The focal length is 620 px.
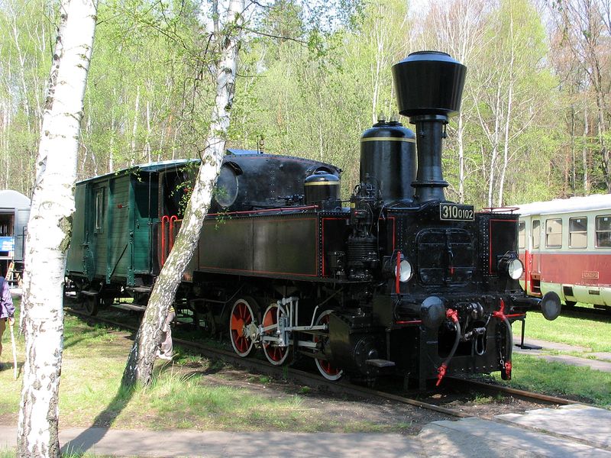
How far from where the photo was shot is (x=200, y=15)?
25.7 feet

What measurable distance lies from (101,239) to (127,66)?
13.2ft

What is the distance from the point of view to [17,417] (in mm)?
5734

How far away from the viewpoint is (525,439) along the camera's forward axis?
4.89 meters

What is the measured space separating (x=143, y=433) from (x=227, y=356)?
13.0ft

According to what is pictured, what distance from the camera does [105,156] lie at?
89.0 ft

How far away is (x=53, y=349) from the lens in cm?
400

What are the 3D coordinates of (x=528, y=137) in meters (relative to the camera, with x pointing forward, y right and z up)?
(25.94, 9.31, 3.85)

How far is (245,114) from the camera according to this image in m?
7.56

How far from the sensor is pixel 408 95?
702cm

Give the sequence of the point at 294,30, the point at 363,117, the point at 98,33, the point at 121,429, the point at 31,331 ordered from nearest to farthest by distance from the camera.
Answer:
the point at 31,331, the point at 121,429, the point at 294,30, the point at 98,33, the point at 363,117

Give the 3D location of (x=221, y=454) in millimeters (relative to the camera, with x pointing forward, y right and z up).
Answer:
(4609, -621, -1676)

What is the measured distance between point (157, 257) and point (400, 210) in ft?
18.0

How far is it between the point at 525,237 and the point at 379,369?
1210cm

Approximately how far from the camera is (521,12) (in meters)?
23.9

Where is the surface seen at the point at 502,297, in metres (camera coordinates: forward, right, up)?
(7.02, 2.23, -0.77)

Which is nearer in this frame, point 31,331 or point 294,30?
point 31,331

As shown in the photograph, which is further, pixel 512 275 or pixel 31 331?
pixel 512 275

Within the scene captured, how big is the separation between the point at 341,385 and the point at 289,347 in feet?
3.78

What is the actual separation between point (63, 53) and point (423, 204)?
13.2 feet

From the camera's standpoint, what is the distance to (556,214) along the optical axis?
15.9 meters

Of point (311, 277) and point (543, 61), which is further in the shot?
point (543, 61)

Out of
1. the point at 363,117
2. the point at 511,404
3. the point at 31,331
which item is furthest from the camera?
the point at 363,117
